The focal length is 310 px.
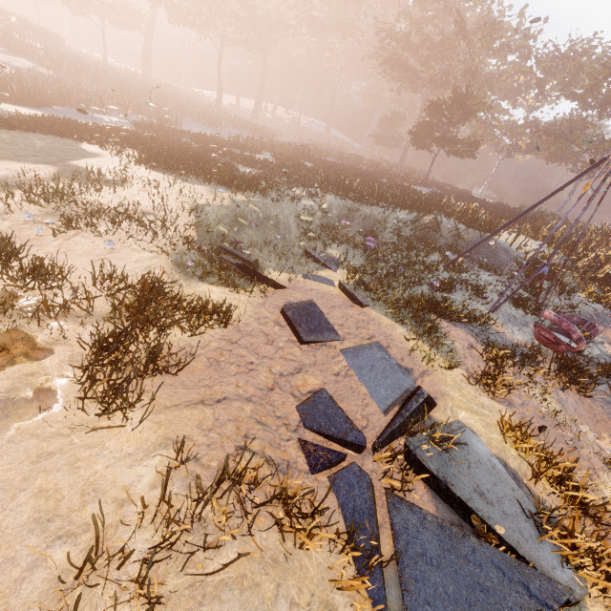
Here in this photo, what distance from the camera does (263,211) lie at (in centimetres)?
1105

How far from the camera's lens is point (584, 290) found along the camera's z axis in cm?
1411

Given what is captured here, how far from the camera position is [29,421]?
3533 mm

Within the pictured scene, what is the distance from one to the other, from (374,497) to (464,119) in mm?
33590

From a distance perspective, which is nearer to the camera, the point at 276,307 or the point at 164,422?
the point at 164,422

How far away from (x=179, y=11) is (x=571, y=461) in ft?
176

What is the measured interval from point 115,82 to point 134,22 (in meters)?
21.9

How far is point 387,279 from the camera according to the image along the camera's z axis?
419 inches

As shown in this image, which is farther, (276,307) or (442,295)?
(442,295)

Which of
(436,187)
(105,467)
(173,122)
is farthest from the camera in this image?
(436,187)

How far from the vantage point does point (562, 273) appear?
564 inches

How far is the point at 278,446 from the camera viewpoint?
424 cm

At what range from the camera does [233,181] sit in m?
12.2

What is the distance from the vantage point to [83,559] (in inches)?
104

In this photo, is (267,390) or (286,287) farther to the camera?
(286,287)

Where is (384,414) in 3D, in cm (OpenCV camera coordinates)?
(136, 188, 526)

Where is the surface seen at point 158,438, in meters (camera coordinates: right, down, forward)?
(-1.77, 1.61, 3.69)

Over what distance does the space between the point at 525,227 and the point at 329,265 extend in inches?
659

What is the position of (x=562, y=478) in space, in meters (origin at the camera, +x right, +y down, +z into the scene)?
(3.98, 2.68, 4.73)

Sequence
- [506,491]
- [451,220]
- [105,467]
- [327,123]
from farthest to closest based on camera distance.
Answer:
[327,123] → [451,220] → [506,491] → [105,467]

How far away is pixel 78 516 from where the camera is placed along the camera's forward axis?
113 inches

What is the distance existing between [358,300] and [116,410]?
612 centimetres

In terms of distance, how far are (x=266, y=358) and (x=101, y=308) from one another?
3.13 metres
